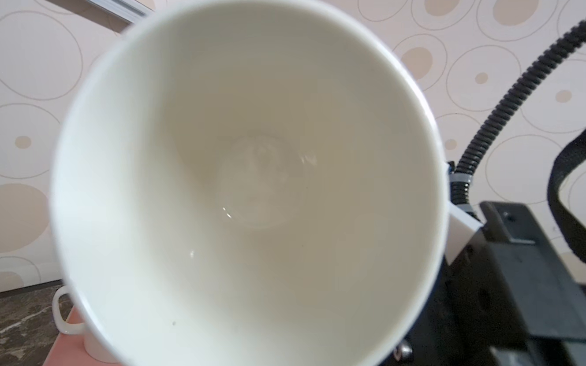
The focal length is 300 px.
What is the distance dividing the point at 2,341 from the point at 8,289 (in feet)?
0.406

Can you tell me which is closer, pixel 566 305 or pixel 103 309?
pixel 103 309

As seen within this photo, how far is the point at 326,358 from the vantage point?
0.215ft

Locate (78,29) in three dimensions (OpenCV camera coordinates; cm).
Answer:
(-30.2, -20.1, 39.7)

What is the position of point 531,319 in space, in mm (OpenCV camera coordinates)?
(60, 32, 79)

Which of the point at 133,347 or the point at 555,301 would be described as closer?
the point at 133,347

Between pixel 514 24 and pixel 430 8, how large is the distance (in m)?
0.135

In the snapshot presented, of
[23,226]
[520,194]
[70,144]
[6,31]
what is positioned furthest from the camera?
[520,194]

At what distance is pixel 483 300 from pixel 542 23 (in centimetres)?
58.8

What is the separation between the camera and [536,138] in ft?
1.630

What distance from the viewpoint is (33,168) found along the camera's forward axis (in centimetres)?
41.1

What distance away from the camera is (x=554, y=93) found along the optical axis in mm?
489

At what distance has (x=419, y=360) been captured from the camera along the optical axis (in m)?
0.097

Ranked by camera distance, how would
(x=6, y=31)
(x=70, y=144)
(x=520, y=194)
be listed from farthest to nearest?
1. (x=520, y=194)
2. (x=6, y=31)
3. (x=70, y=144)

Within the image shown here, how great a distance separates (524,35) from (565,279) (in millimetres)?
570

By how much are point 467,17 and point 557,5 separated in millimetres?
117

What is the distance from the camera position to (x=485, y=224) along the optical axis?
10.8 cm

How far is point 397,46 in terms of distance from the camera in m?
0.601

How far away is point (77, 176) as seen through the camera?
6.1cm

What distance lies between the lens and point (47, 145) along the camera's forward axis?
0.416m

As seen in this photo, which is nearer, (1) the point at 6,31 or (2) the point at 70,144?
(2) the point at 70,144

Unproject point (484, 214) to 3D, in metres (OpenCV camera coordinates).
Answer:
(0.066, 0.010, 0.108)
